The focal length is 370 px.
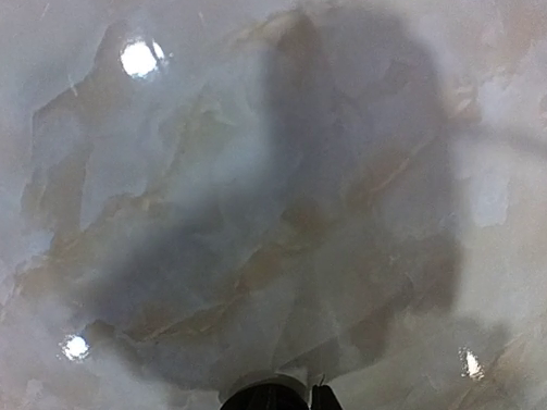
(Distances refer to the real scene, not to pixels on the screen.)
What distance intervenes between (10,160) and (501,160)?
0.121 m

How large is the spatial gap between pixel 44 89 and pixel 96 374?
0.078 meters

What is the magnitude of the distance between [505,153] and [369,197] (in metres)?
0.039

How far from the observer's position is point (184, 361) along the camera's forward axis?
0.304 ft

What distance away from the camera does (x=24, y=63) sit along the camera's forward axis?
0.215 ft

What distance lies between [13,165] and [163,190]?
0.126 feet

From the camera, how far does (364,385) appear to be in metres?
0.101

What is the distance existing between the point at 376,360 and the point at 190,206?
0.068 meters

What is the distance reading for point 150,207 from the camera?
79 mm

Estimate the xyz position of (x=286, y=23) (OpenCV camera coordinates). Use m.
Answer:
(0.002, -0.037, 0.069)

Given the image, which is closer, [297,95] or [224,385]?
[297,95]

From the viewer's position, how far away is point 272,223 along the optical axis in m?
0.082

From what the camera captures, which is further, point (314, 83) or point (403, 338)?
point (403, 338)

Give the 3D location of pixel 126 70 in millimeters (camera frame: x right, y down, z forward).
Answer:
(-30, -28, 69)

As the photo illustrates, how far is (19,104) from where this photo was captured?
0.224ft

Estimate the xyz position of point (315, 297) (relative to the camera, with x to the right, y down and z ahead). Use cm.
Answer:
(1.0, 2.3, 8.9)

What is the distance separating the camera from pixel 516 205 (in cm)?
8.7

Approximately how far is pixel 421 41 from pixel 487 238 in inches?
2.16

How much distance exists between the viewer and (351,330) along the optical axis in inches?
3.69

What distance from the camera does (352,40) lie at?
7.1cm
